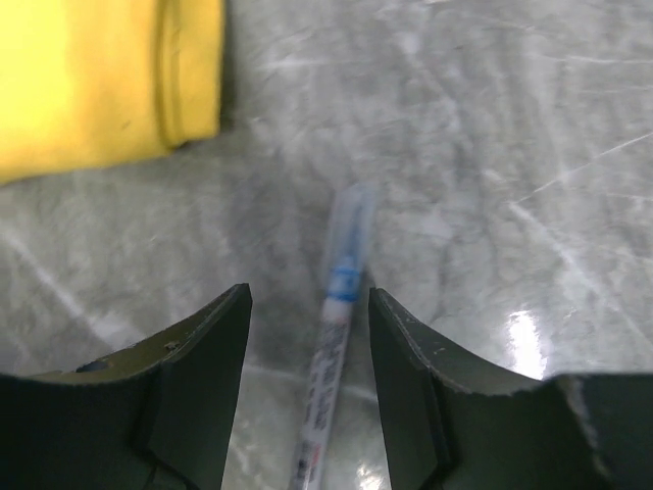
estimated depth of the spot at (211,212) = 162 millimetres
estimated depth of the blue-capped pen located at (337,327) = 151 millimetres
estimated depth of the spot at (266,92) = 159 millimetres
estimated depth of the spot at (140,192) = 165 millimetres
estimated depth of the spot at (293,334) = 158 millimetres
